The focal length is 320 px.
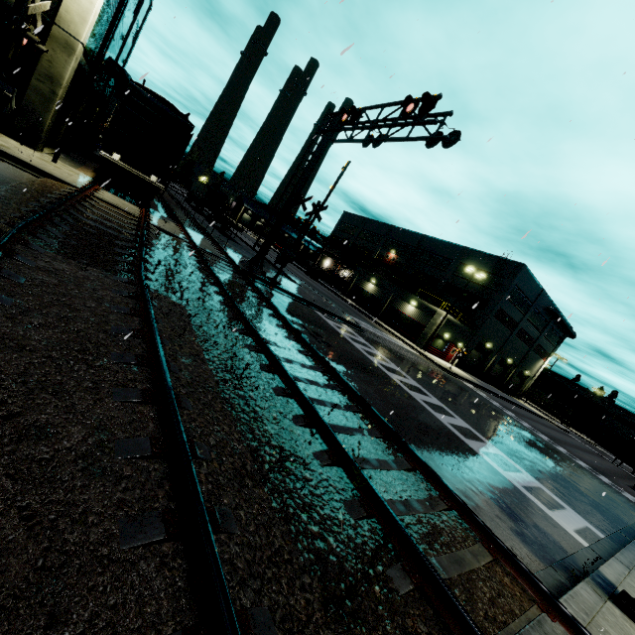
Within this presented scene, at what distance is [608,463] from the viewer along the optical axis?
38.3m

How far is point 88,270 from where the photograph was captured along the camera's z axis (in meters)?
6.14

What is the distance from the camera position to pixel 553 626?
3766mm

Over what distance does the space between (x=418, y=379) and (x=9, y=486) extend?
16652mm

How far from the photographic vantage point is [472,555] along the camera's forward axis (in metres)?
4.34

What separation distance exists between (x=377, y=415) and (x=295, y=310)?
931 centimetres

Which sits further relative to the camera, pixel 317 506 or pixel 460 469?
pixel 460 469

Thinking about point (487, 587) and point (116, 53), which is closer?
point (487, 587)

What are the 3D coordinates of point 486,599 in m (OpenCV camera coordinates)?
(1.96, 3.28, 3.69)

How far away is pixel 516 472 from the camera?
34.5 feet

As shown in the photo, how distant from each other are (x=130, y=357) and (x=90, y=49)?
21.0 metres

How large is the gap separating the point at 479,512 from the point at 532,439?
1820cm

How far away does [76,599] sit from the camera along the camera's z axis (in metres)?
1.79

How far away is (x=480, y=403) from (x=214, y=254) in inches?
798

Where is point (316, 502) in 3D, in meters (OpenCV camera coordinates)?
(-0.02, 2.14, 3.67)

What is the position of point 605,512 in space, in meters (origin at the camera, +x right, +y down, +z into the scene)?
(11.40, 7.71, 12.55)

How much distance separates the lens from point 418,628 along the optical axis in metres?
2.80

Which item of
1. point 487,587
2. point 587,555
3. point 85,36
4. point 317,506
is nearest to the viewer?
point 317,506

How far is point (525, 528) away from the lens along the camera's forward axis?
6.74 m

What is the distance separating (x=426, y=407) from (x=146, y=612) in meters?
11.4

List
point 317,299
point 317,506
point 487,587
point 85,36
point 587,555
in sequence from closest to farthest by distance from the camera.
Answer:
point 317,506 < point 487,587 < point 587,555 < point 85,36 < point 317,299

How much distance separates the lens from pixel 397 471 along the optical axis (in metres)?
5.41

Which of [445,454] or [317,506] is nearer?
[317,506]
